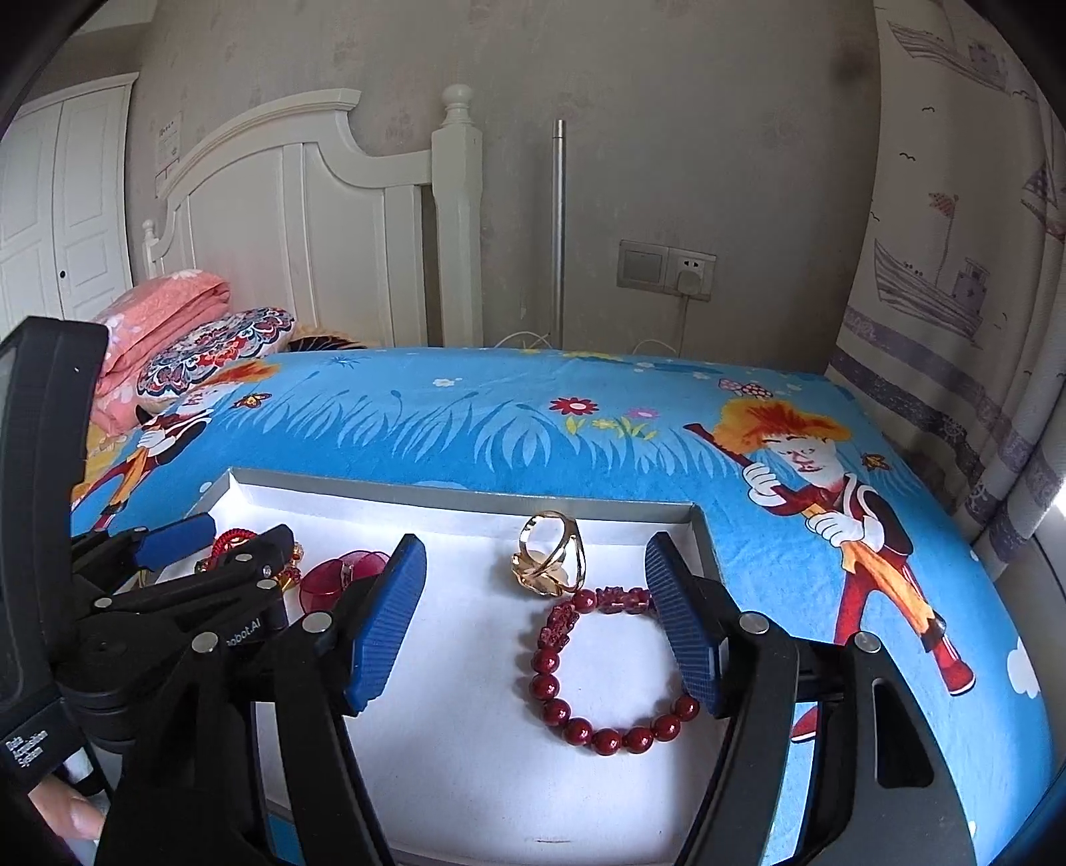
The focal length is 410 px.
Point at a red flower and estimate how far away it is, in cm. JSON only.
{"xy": [564, 404], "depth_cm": 34.9}
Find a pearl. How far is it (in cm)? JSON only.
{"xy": [579, 732], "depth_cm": 12.3}
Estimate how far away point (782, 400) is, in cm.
37.7
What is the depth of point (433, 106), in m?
0.592
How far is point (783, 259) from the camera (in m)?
0.580
